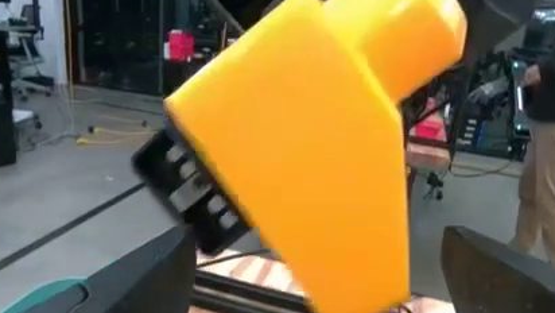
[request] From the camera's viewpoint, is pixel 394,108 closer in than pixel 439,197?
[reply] Yes.
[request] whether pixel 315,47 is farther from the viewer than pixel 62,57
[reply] No.
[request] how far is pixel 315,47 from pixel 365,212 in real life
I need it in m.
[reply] About 0.036 meters, straight-line.
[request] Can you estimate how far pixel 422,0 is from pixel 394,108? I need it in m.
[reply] About 0.022 meters, straight-line.
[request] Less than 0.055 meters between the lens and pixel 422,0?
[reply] No.
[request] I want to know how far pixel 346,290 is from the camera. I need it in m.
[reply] The depth is 0.097 meters.
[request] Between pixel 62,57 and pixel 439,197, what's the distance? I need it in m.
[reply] 4.664 meters
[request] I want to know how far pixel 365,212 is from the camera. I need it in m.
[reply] Approximately 0.093 meters.
